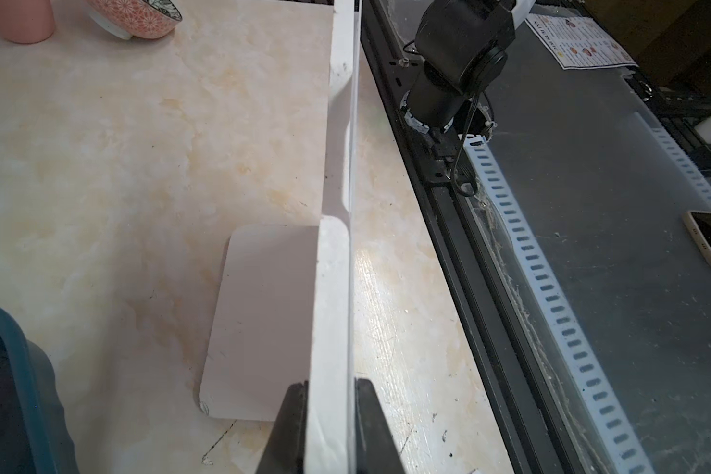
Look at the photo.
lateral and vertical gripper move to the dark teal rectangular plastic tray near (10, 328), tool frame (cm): 17.7 to the left; 4.5 down
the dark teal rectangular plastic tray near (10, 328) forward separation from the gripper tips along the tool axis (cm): 7.5
